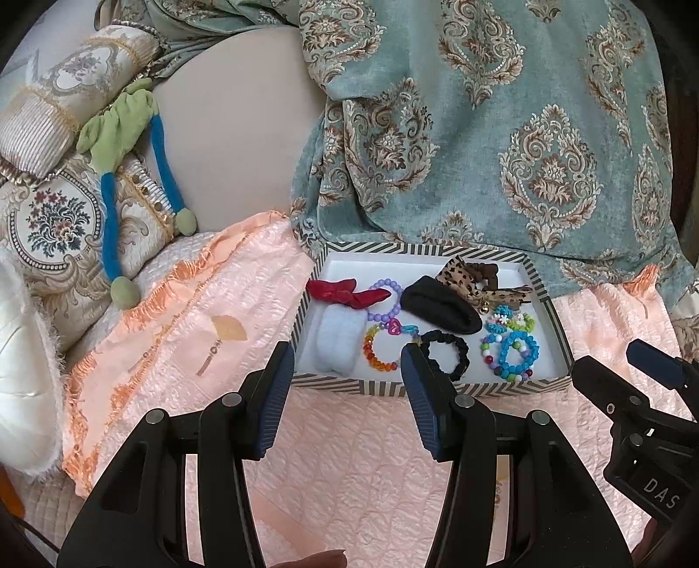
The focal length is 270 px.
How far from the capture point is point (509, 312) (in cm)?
31.0

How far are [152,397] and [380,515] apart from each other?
29.6 centimetres

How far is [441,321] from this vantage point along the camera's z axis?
31.0 cm

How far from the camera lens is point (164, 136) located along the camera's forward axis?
1.729ft

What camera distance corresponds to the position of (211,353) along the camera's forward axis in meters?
0.32

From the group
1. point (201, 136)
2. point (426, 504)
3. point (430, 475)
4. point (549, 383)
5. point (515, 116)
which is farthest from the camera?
point (201, 136)

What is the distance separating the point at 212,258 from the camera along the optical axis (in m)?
0.49

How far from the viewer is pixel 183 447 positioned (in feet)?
0.20

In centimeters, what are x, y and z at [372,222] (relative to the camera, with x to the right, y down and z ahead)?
(4.8, -11.5, 47.2)

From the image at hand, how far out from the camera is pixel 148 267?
1.711ft

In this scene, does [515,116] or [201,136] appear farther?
[201,136]

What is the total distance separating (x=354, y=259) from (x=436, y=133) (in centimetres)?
24.3

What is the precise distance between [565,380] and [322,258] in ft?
1.20

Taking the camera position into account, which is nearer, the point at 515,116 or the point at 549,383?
the point at 549,383

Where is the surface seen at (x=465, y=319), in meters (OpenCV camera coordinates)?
(0.143, 0.040, 0.298)

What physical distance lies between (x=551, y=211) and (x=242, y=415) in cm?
51.3

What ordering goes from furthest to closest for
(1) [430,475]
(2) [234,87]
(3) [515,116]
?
(2) [234,87] → (3) [515,116] → (1) [430,475]

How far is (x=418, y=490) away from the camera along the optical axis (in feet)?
0.59

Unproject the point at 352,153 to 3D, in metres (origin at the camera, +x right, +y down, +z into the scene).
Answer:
(0.010, -0.209, 0.388)

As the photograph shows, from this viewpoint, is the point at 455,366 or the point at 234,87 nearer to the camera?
the point at 455,366

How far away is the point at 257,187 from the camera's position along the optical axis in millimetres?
564

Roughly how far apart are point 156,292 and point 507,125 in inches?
26.09

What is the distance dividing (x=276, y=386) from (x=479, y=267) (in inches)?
14.39
